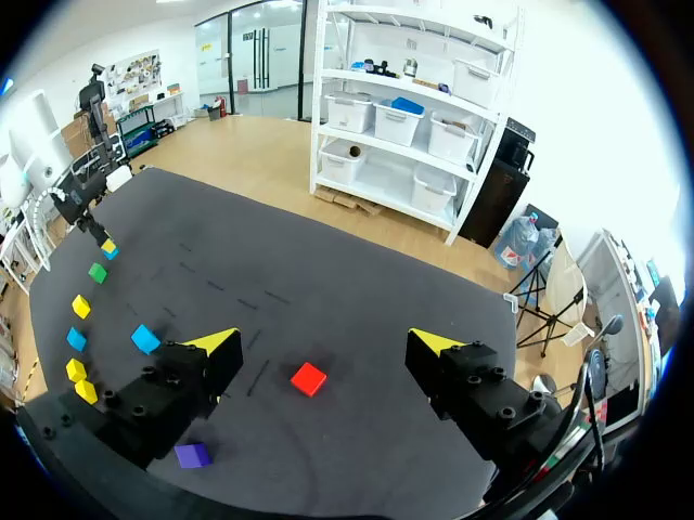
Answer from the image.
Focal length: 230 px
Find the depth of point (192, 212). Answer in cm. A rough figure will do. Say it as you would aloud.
Forty-five centimetres
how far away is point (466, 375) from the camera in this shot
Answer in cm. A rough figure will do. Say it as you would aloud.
Six centimetres
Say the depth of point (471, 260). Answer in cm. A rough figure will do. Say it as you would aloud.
One hundred forty-one centimetres
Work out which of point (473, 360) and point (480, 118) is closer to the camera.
Point (473, 360)
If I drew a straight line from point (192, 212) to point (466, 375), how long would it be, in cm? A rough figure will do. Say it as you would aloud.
Fifty-five centimetres
